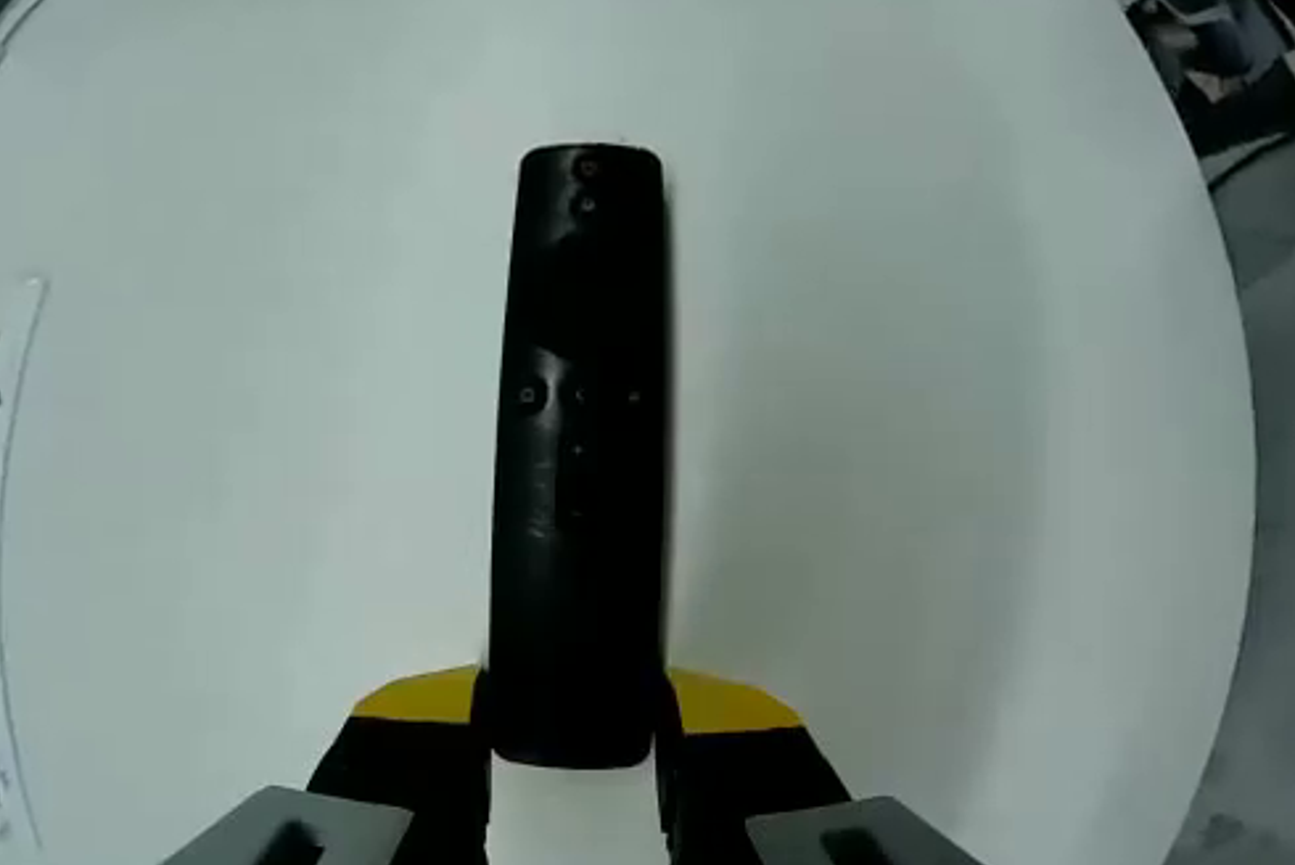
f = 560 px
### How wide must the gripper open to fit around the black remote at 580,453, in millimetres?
35 millimetres

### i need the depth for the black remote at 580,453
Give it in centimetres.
11.2 centimetres

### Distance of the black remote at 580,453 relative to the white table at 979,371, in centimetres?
12.0 centimetres

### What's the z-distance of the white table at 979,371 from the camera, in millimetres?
134 millimetres

